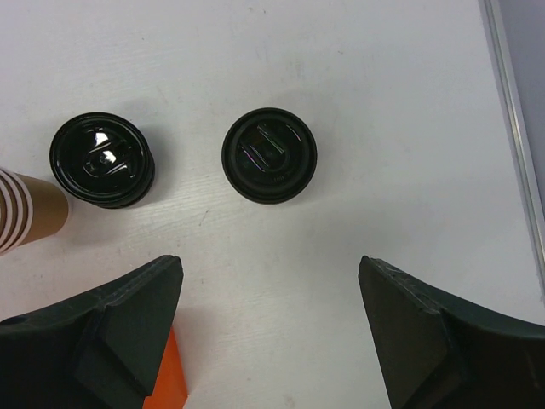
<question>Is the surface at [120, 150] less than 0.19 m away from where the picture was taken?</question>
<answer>No.</answer>
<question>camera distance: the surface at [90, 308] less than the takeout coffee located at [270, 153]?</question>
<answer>Yes.</answer>
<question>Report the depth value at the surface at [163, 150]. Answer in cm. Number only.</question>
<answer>40.2</answer>
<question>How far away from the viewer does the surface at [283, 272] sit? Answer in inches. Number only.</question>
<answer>16.0</answer>
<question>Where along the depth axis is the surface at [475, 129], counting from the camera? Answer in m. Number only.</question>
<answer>0.409</answer>
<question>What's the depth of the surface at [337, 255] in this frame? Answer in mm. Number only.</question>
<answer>406</answer>
